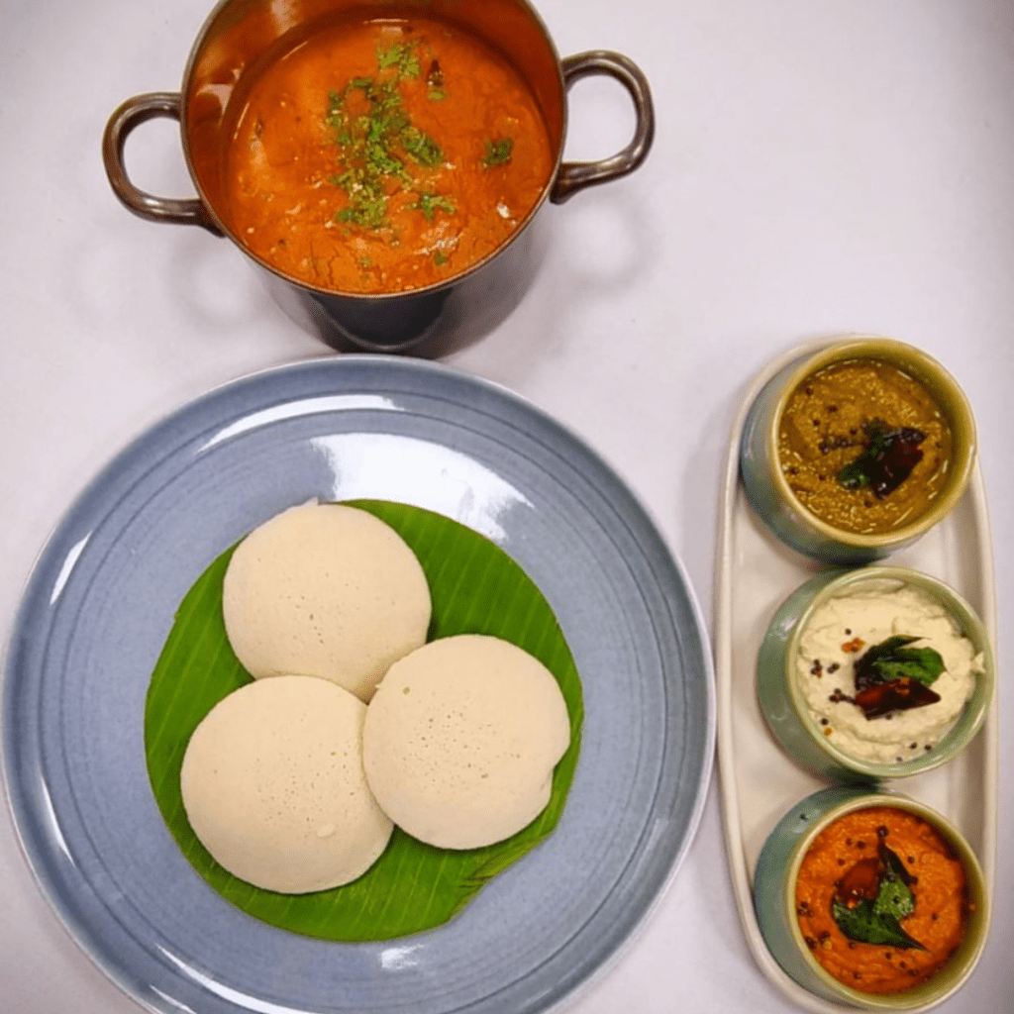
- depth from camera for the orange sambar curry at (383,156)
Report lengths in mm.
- The orange sambar curry at (383,156) appears at a camera distance of 505mm.
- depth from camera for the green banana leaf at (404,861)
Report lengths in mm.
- The green banana leaf at (404,861) appears at a camera distance of 538mm.
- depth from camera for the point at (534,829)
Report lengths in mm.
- The point at (534,829) appears at a camera distance of 537mm.
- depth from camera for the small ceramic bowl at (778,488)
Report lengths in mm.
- The small ceramic bowl at (778,488) appears at a camera distance of 521mm.
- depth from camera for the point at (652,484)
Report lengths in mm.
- The point at (652,484) appears at a camera distance of 574mm.
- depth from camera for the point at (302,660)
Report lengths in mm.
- The point at (302,660) appears at a camera distance of 534mm.
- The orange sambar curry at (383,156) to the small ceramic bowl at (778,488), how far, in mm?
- As the crow flies, the orange sambar curry at (383,156) to the small ceramic bowl at (778,488) is 176mm.
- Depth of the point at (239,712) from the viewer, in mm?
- Along the camera's viewing axis, the point at (239,712) is 529mm out.
